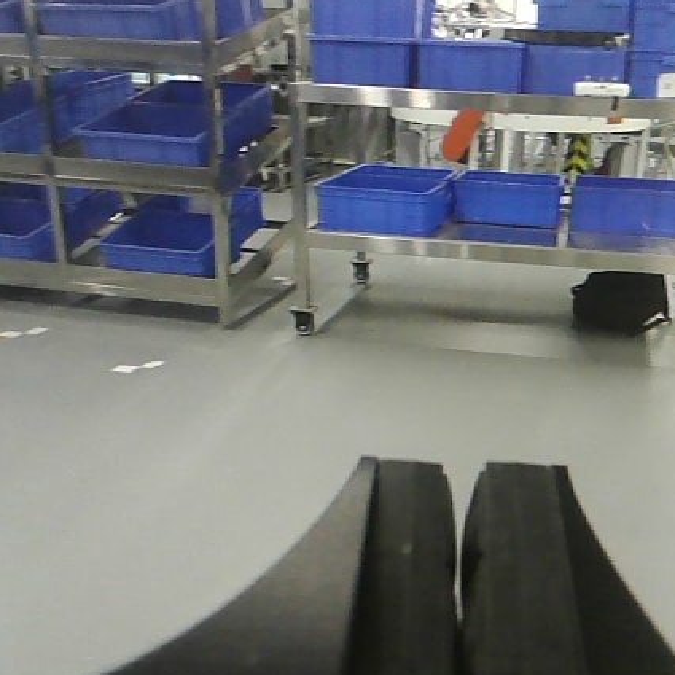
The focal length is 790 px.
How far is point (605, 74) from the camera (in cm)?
248.9
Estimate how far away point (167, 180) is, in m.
2.678
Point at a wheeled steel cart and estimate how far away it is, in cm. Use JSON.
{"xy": [505, 102], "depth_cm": 243.8}
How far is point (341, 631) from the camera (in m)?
0.074
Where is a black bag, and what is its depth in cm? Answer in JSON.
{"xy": [616, 303], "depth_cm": 290.2}
